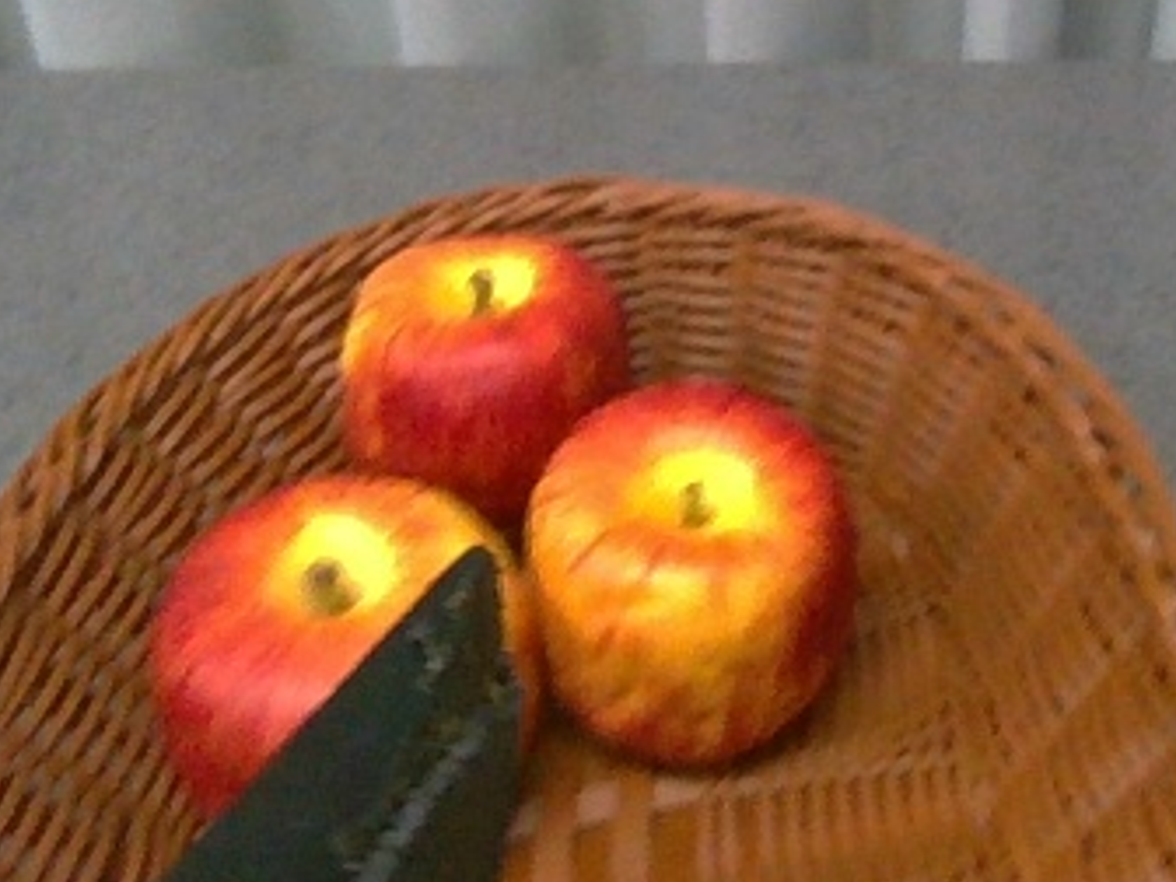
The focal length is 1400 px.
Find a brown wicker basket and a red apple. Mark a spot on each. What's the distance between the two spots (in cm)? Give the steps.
Brown wicker basket: at (985, 876), depth ~ 26.8 cm
Red apple: at (691, 537), depth ~ 26.2 cm
Gap across the image ~ 8.7 cm
Depth gap = 26.8 - 26.2 = 0.6 cm
Straight-line distance = sqrt(gap across the image**2 + depth gap**2) = sqrt(8.7**2 + 0.6**2) = 8.7 cm
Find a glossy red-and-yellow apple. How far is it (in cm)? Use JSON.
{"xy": [481, 351], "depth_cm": 30.1}
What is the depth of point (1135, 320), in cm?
43.8
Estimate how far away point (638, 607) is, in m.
0.26
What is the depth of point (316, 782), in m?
0.07
